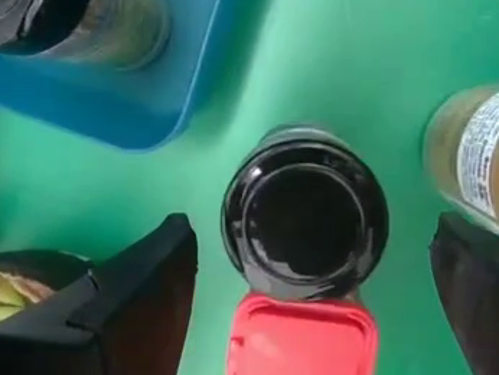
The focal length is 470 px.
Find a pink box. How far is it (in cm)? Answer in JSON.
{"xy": [299, 354], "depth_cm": 15.0}
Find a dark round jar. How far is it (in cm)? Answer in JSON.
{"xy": [306, 214], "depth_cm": 12.2}
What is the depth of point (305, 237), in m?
0.12
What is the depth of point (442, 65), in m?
0.21
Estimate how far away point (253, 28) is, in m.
0.22
